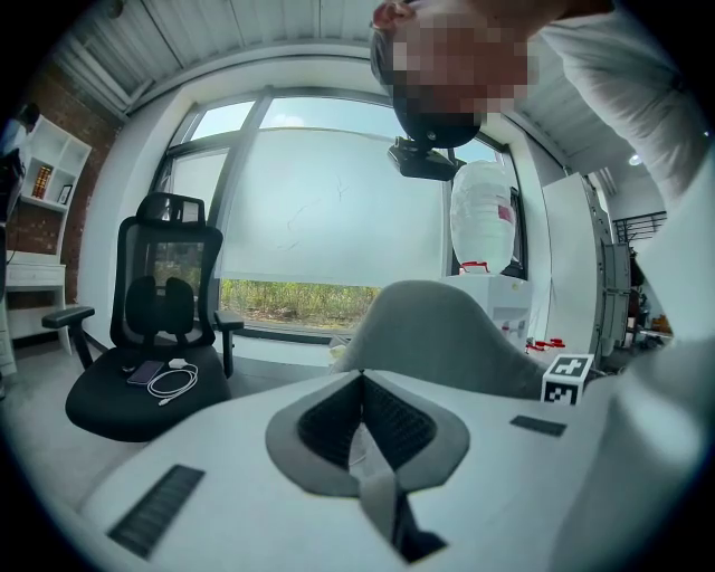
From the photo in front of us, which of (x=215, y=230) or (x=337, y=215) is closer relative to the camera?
(x=215, y=230)

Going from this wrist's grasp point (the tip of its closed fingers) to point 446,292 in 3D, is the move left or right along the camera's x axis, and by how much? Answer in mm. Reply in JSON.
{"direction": "right", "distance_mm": 199}

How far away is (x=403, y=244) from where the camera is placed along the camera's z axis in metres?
1.134

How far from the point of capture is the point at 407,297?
345 millimetres

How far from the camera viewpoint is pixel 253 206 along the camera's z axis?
101.9 cm

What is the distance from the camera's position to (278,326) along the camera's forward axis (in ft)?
3.470

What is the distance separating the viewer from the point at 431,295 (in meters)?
0.357

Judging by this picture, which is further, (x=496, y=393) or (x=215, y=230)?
(x=215, y=230)

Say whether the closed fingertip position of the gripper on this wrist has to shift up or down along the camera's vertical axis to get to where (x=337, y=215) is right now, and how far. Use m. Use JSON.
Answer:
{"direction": "up", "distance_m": 0.537}

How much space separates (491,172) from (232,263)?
1.522 meters

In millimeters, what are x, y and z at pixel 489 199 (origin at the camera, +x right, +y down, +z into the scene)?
(496, -327, 494)

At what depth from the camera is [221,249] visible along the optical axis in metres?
0.996

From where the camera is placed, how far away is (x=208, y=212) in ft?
3.131

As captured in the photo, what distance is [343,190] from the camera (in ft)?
3.547

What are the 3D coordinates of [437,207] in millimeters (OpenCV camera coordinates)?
(614, -611, 1156)

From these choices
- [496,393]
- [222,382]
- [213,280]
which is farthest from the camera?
[213,280]

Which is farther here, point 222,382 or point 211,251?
point 211,251

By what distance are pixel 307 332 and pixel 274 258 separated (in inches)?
21.23

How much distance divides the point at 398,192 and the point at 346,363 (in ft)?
4.022

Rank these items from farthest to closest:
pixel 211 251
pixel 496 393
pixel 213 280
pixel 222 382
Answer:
pixel 213 280, pixel 211 251, pixel 222 382, pixel 496 393

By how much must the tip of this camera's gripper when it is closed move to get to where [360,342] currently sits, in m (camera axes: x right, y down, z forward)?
(-0.003, 0.046, 0.178)

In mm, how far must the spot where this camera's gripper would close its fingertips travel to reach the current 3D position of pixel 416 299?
265

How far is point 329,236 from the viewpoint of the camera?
1.080m

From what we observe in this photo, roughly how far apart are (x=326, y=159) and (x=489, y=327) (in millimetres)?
1380

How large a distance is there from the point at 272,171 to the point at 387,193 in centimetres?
86.9

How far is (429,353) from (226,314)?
59.6 cm

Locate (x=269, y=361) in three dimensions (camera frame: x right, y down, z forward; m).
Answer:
(-0.437, 0.375, 0.743)
